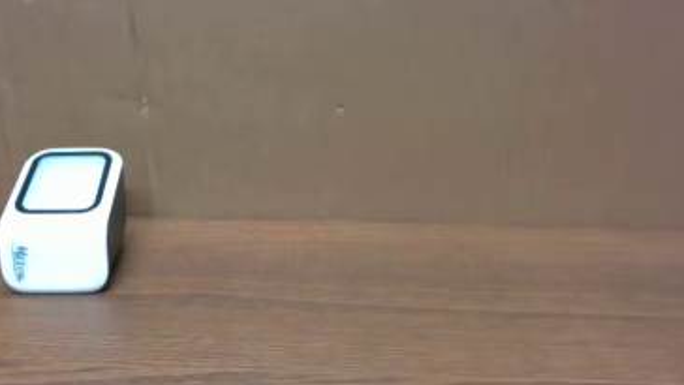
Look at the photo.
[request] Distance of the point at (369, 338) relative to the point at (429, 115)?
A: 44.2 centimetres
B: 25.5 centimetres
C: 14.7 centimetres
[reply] B
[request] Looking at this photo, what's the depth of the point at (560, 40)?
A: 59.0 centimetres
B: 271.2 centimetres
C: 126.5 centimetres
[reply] A
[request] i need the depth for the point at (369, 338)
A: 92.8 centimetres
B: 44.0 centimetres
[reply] B
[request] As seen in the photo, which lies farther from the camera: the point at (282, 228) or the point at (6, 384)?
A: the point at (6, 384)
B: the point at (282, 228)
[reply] B
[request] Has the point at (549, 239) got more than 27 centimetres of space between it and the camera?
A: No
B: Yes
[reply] B
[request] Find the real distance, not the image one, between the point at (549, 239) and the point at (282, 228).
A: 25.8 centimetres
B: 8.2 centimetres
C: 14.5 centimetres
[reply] A
